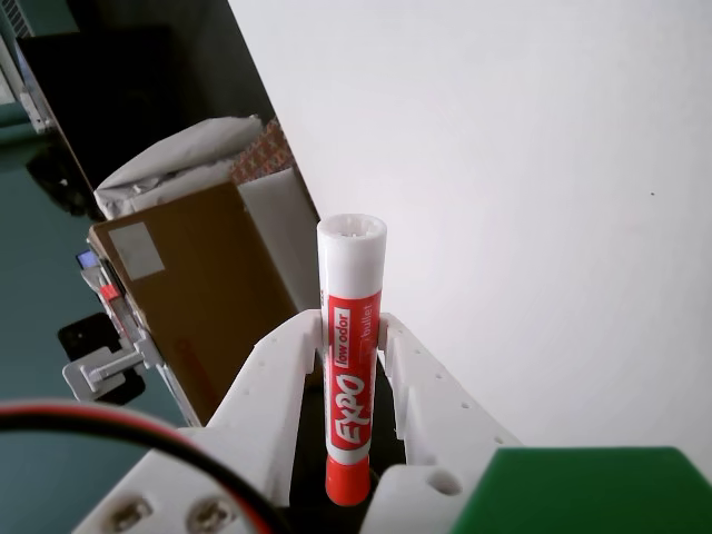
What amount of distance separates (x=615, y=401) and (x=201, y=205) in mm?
708

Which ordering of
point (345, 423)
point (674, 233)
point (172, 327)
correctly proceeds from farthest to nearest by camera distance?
1. point (172, 327)
2. point (674, 233)
3. point (345, 423)

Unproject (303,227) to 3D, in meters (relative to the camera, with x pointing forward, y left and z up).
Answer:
(0.817, 0.107, 0.096)

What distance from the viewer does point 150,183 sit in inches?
33.06

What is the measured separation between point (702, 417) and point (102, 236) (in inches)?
31.50

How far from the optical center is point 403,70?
0.936 feet

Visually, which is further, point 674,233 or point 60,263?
point 60,263

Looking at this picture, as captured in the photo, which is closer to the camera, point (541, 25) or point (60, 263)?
point (541, 25)

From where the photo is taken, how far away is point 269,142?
0.618 m

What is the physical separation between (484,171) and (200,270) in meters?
0.609

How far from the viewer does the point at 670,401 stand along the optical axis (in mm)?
279

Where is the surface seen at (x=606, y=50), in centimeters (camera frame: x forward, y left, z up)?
(19.5, -12.8, 11.3)

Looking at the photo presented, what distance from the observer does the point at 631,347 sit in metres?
0.280

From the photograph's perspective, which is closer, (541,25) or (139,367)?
(541,25)

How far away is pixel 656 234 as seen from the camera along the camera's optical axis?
0.228 meters

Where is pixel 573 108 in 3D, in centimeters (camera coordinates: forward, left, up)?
(22.3, -12.6, 9.5)

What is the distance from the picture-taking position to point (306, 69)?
0.357 meters

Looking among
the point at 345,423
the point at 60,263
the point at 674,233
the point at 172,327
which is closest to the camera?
the point at 345,423

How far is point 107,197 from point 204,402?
0.487 m

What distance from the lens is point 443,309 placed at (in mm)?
412

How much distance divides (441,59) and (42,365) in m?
2.771

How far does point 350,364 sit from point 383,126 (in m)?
0.245

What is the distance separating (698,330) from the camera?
23.9cm
